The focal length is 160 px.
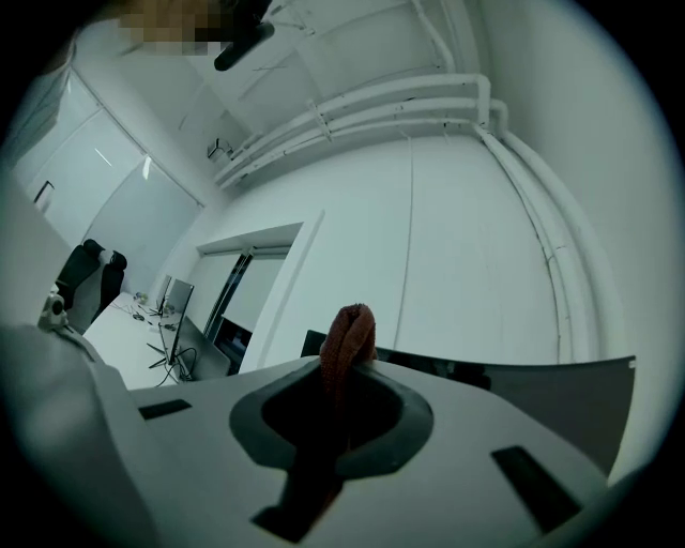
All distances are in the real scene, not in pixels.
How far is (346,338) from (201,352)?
92.4 centimetres

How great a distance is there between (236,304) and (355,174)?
128.5 cm

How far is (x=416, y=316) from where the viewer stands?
44.7 centimetres

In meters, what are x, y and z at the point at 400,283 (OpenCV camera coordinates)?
(0.205, 0.024, 0.518)

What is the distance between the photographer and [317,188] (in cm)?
110.5

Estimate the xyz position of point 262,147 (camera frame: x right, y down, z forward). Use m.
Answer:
(-0.881, -1.490, 1.478)

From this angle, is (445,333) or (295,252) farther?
(295,252)

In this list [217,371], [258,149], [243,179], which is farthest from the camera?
[243,179]

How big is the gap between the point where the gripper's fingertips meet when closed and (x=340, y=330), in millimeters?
24

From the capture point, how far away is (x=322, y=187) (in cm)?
107.9

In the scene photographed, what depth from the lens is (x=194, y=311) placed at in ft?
4.387

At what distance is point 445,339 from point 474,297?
0.158 metres

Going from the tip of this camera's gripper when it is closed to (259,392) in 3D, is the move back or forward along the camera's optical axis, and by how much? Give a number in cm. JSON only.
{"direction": "back", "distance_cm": 4.9}

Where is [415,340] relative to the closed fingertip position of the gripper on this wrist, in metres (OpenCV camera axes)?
(0.224, 0.131, 0.309)

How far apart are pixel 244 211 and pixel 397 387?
205.3 centimetres

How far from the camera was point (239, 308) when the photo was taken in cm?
106.6

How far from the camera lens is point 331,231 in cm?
78.6

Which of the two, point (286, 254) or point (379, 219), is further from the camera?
point (286, 254)

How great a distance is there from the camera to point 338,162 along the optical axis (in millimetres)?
1235

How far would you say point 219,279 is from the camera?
1.362 m

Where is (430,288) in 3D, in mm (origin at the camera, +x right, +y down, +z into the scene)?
(288, 39, 468)

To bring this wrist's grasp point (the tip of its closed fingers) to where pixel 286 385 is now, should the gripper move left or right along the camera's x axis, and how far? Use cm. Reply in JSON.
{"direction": "left", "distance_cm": 1.8}

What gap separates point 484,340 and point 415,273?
0.290m

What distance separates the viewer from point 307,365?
93 millimetres

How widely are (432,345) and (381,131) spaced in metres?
1.724

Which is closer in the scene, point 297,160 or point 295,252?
point 295,252

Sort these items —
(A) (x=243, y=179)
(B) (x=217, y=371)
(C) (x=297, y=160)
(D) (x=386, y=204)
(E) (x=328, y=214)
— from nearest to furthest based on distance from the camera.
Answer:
1. (B) (x=217, y=371)
2. (D) (x=386, y=204)
3. (E) (x=328, y=214)
4. (C) (x=297, y=160)
5. (A) (x=243, y=179)
